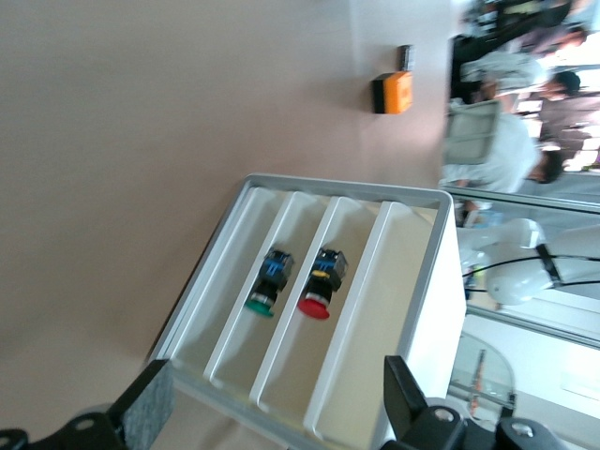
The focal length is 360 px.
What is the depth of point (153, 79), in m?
0.38
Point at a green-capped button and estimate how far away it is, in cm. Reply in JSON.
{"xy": [268, 284], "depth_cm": 43.4}
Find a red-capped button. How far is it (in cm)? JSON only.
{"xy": [322, 280], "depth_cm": 41.3}
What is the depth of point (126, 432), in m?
0.11
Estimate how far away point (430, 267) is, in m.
0.35
